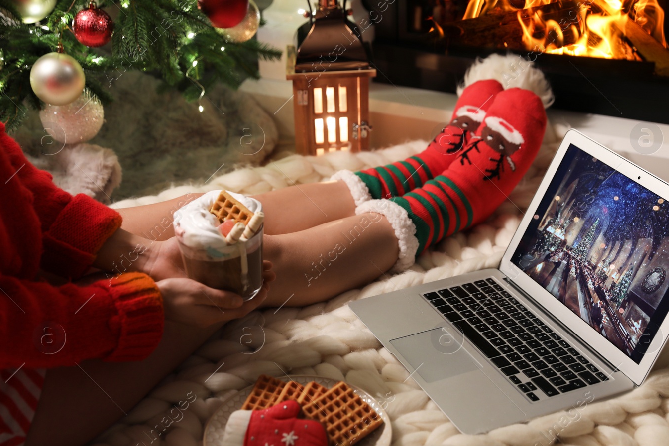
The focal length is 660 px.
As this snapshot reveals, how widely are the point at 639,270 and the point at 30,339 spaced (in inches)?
27.0

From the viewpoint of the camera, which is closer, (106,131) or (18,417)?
(18,417)

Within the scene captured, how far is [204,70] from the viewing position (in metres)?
1.84

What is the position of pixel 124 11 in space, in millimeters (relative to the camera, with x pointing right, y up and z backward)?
(-379, 383, -1219)

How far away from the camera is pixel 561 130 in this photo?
131 cm

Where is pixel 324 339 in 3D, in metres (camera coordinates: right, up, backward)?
(-0.01, -0.15, -0.88)

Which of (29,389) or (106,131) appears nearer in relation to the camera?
(29,389)

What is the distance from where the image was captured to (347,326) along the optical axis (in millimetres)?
918

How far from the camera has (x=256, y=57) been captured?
164 centimetres

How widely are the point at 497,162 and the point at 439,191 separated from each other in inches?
5.7

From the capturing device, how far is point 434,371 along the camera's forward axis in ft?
2.68

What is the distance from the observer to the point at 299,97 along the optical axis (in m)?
1.36

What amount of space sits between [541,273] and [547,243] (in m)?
0.04

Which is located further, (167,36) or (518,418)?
(167,36)

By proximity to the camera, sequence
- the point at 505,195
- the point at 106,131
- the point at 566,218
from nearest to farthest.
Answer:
the point at 566,218
the point at 505,195
the point at 106,131

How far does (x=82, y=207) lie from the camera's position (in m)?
0.85

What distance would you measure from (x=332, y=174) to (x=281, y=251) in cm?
42

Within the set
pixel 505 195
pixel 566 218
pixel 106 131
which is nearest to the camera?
pixel 566 218

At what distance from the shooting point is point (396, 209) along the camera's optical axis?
105 centimetres

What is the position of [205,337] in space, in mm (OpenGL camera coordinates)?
(-173, -154, -890)

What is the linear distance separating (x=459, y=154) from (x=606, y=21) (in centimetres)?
45

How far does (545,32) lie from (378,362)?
2.98 feet

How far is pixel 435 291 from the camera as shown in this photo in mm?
961
